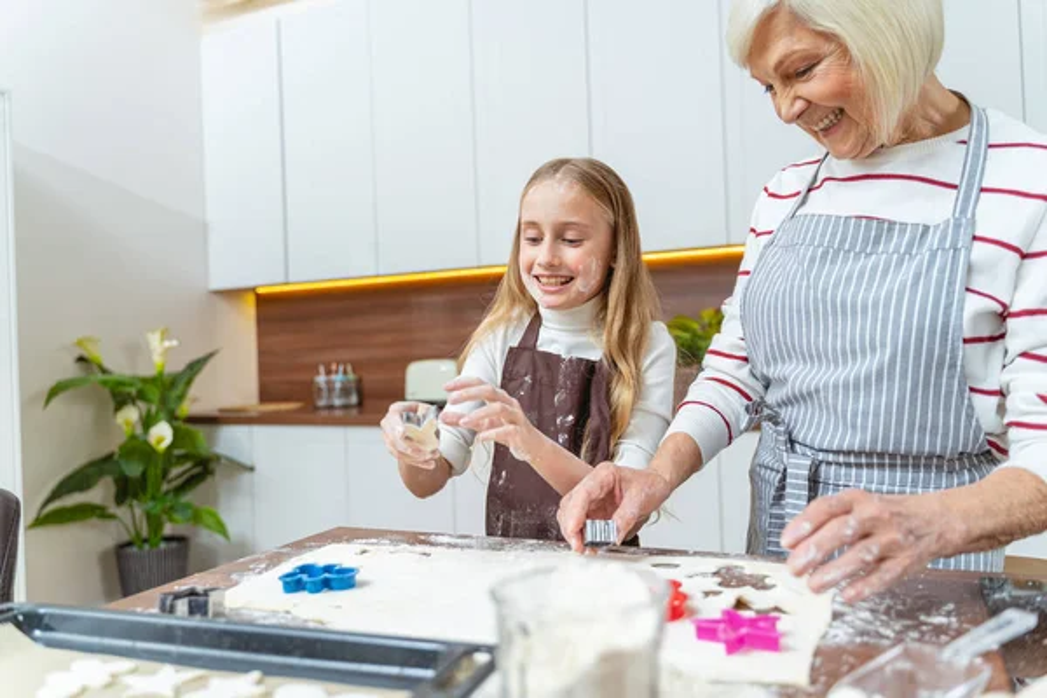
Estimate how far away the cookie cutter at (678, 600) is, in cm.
85.7
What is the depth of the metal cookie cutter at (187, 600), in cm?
89.4
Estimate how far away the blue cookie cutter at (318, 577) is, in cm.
99.5
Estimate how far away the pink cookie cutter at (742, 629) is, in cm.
77.7
